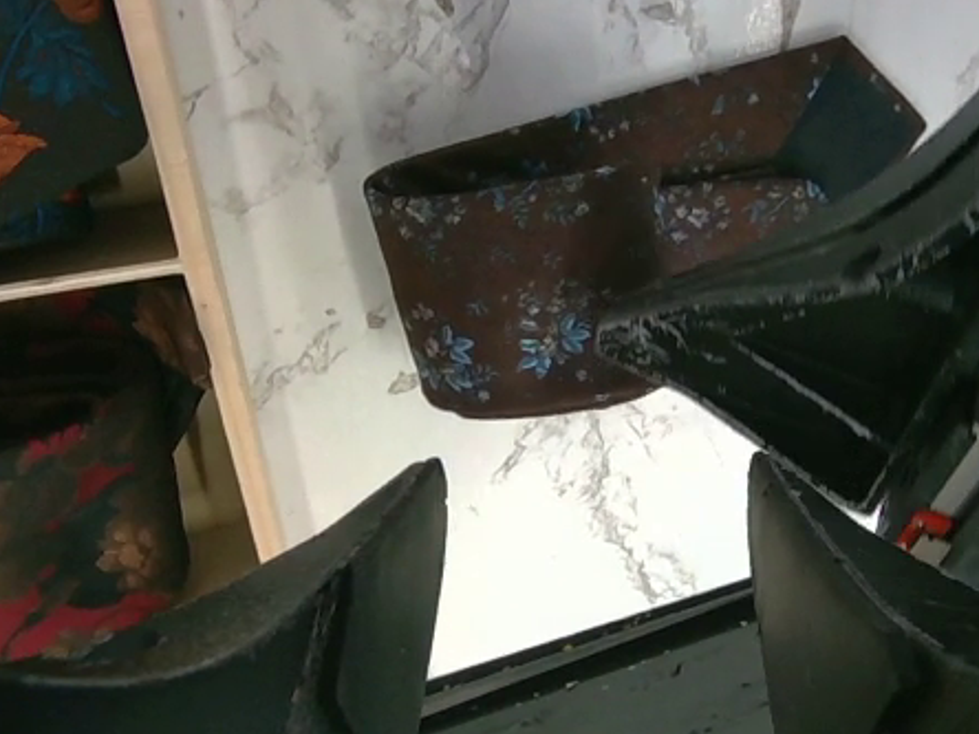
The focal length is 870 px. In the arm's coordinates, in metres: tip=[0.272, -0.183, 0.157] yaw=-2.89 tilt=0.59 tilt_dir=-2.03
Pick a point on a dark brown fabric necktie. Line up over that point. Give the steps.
Dark brown fabric necktie: at (512, 232)
Spot straight below the gripper: (454, 300)
Gap right in the image: about 0.015 m
Gap up in the image: about 0.018 m
Image right, in the arm's axes = (cos(yaw), sin(yaw)) = (cos(-2.89), sin(-2.89)) = (-0.969, -0.249)
Image up, in the arm's axes = (-sin(yaw), cos(yaw)) = (0.249, -0.969)
Move = gap right * image right + gap up * image up = 0.015 * (-0.969, -0.249) + 0.018 * (0.249, -0.969) = (-0.010, -0.021) m
New position = tip + move = (0.272, -0.183) + (-0.010, -0.021) = (0.262, -0.204) m
Distance to move = sqrt((-0.010)^2 + (-0.021)^2) = 0.023 m
Lined up before moving (within 0.02 m)? 0.023 >= 0.02, so no
